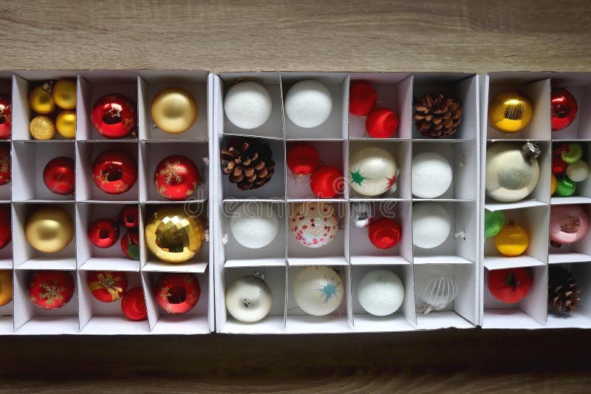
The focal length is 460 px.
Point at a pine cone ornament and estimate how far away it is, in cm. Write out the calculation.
Location: (247, 162)
Endpoints: (227, 143), (267, 182)
Apparent size = sqrt((267 - 227)^2 + (182 - 143)^2) = 56 px
Actual size ≈ 6.9 cm
Depth = focal length * actual size / apparent size = 460 * 6.9 / 56 = 56.7 cm
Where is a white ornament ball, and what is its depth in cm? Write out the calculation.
Location: (318, 290)
Endpoints: (299, 272), (336, 307)
Apparent size = sqrt((336 - 299)^2 + (307 - 272)^2) = 51 px
Actual size ≈ 6.7 cm
Depth = focal length * actual size / apparent size = 460 * 6.7 / 51 = 60.4 cm
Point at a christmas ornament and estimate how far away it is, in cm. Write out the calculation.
Location: (512, 171)
Endpoints: (498, 200), (525, 143)
Apparent size = sqrt((525 - 498)^2 + (200 - 143)^2) = 63 px
Actual size ≈ 8.3 cm
Depth = focal length * actual size / apparent size = 460 * 8.3 / 63 = 60.6 cm
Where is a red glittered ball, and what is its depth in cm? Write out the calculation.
Location: (114, 116)
Endpoints: (95, 102), (134, 131)
Apparent size = sqrt((134 - 95)^2 + (131 - 102)^2) = 49 px
Actual size ≈ 6.1 cm
Depth = focal length * actual size / apparent size = 460 * 6.1 / 49 = 57.3 cm
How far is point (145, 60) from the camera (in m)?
0.632
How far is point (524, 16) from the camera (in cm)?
64.9
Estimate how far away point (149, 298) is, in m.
0.602
